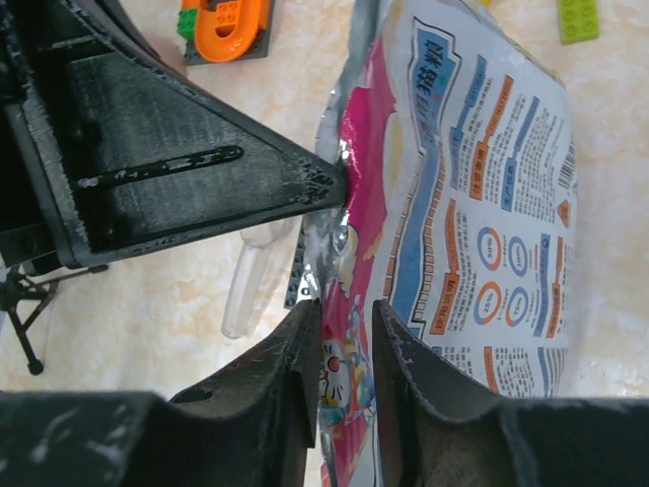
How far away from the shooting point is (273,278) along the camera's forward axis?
1.689ft

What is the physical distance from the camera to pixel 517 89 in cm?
23.8

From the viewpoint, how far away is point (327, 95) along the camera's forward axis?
516 millimetres

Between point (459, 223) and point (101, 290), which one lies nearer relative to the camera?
point (459, 223)

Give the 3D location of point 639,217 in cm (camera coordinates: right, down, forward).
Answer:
(28.0, -2.3, 36.8)

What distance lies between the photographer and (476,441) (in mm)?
42

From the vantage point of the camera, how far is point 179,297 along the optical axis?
22.36 inches

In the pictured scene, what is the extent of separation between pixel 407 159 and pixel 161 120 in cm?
9.0

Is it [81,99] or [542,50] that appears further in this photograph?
[542,50]

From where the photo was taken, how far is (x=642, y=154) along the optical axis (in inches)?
14.66

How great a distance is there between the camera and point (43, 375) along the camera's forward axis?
65.3 centimetres

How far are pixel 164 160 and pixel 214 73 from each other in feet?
1.66

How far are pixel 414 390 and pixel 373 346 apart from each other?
74 mm

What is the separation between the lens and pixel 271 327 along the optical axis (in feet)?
1.67

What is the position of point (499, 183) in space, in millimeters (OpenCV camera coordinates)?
(101, -35, 246)

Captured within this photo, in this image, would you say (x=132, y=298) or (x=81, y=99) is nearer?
(x=81, y=99)

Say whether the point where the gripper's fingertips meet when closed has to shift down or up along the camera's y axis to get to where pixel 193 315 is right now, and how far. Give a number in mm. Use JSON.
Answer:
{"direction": "down", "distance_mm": 67}

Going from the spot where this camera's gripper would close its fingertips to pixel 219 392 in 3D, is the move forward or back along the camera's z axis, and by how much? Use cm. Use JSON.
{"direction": "back", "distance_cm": 7.4}

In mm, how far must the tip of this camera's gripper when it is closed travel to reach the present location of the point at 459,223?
95

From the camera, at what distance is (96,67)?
131mm

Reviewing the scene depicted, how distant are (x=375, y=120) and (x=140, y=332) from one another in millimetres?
531

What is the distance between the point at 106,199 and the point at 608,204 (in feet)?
1.33

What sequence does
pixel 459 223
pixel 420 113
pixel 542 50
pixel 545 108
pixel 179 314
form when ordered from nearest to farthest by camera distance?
pixel 420 113 → pixel 459 223 → pixel 545 108 → pixel 542 50 → pixel 179 314

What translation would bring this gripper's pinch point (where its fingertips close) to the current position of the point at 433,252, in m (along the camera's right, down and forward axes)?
(0.042, -0.018, 0.046)

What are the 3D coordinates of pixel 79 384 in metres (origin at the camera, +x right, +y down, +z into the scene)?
(-0.335, 0.193, 0.621)

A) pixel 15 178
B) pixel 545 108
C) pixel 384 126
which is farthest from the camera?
pixel 545 108

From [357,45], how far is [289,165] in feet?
0.17
